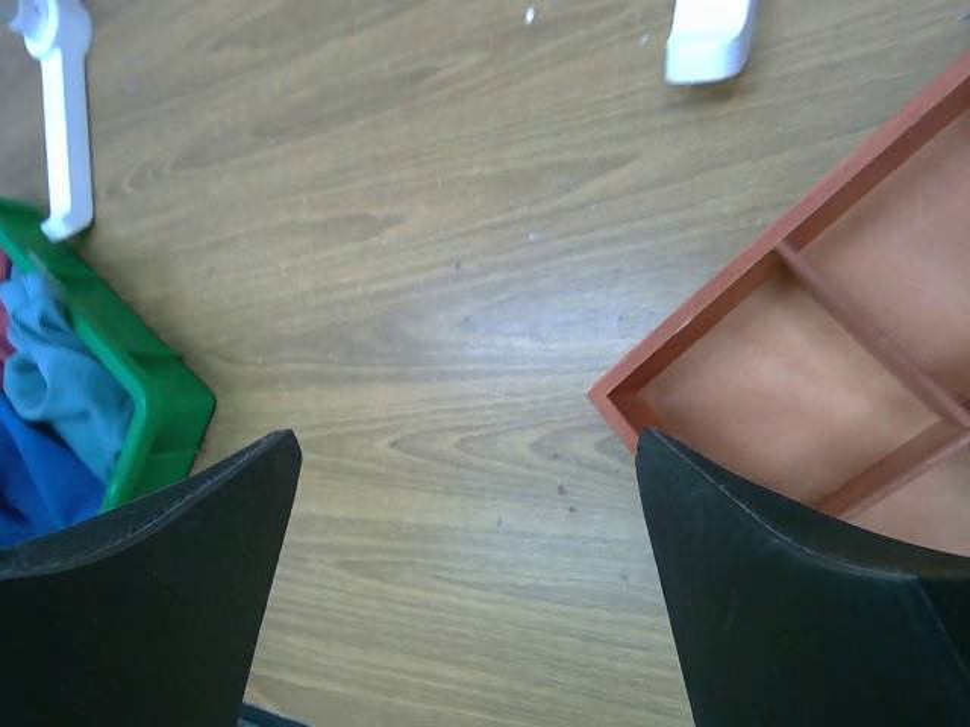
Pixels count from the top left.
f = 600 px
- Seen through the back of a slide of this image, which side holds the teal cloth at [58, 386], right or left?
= right
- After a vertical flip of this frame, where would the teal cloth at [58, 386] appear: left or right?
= left
